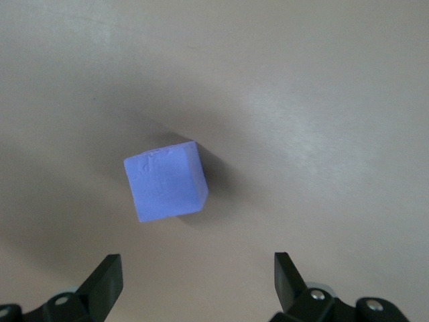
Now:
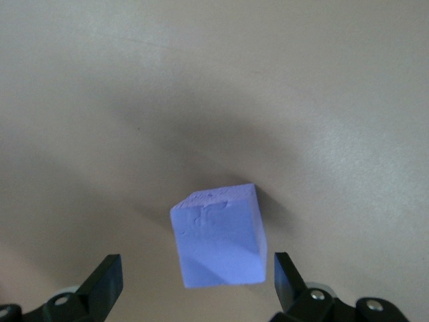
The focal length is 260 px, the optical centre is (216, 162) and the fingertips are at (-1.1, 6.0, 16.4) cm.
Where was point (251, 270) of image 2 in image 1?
[191, 203]
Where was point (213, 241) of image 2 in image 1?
[159, 182]
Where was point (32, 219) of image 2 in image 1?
out of view
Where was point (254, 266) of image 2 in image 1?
[192, 200]
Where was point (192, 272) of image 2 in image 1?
[144, 208]
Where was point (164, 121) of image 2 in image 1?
[116, 92]
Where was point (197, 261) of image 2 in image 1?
[148, 199]
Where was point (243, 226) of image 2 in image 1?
[182, 169]
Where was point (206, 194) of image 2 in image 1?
[154, 150]
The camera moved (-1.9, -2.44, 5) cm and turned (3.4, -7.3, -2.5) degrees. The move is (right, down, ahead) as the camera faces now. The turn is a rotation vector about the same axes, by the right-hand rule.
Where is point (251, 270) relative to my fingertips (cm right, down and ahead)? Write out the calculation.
In image 1: (191, 203)
Lens distortion: small
With the camera's turn undone = (191, 203) rotated by (-3.4, 7.3, 2.5) degrees = (222, 218)
Shift in y = 218 − 270 = -52 px
Pixels from centre = 218 − 162 = 56 px
Depth = (focal length × move down − pixels from centre × move ahead) ÷ shift = (260 × (-2.44) − 56 × 5) ÷ (-52) = (-634.4 − 280) ÷ (-52) = -914.4 ÷ (-52) = 17.6 cm
Right of the camera = (x − centre x) × depth ÷ focal length = (251 − 216) × 17.6 ÷ 260 = 2.4 cm
Down from the camera = (y − centre y) × depth ÷ focal length = (270 − 162) × 17.6 ÷ 260 = 7.3 cm
From the fingertips = (right, down, depth) − fingertips = (2.4, 7.3, 17.6) − (-1.1, 6.0, 16.4) = (3.5, 1.3, 1.2) cm
Between the fingers? maybe
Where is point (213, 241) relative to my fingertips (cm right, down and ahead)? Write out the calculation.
In image 1: (159, 182)
Lens distortion: small
With the camera's turn undone = (159, 182) rotated by (-3.4, 7.3, 2.5) degrees = (192, 195)
Shift in y = 195 − 241 = -46 px
Pixels from centre = 195 − 162 = 33 px
Depth = (focal length × move down − pixels from centre × move ahead) ÷ shift = (260 × (-2.44) − 33 × 5) ÷ (-46) = (-634.4 − 165) ÷ (-46) = -799.4 ÷ (-46) = 17.4 cm
Right of the camera = (x − centre x) × depth ÷ focal length = (213 − 216) × 17.4 ÷ 260 = -0.2 cm
Down from the camera = (y − centre y) × depth ÷ focal length = (241 − 162) × 17.4 ÷ 260 = 5.3 cm
From the fingertips = (right, down, depth) − fingertips = (-0.2, 5.3, 17.4) − (-1.1, 6.0, 16.4) = (0.9, -0.7, 1.0) cm
Between the fingers? maybe
